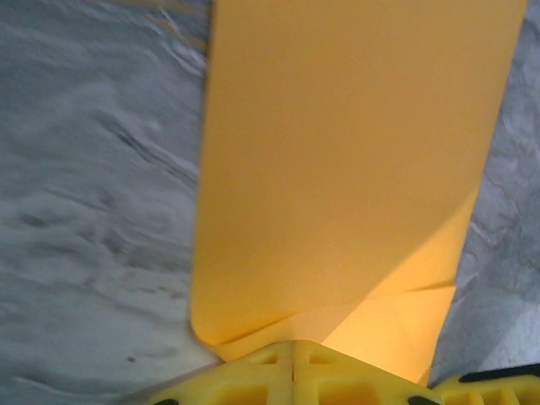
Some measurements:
gripper advance to level with the paper at (354, 167) = 2.0 centimetres
the paper at (354, 167) left-right relation to gripper = right
the paper at (354, 167) vertical alignment error from the tool axis, hand camera = 4.5 centimetres up
